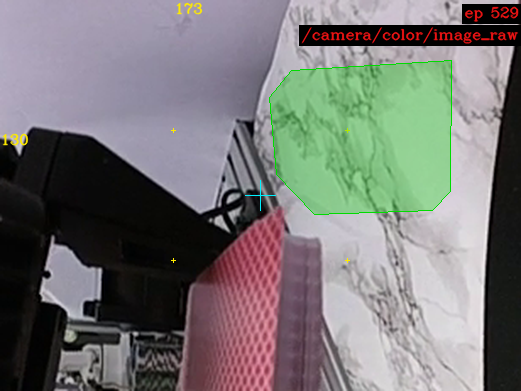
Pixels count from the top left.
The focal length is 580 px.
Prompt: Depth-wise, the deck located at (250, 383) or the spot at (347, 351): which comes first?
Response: The deck located at (250, 383)

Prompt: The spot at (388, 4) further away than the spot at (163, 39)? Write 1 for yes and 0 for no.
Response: 0

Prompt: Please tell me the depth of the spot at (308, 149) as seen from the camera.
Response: 44.0 cm

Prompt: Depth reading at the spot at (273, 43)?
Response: 61.1 cm

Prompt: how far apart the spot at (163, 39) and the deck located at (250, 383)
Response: 53.0 cm

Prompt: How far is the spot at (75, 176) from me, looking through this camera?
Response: 14.3 cm

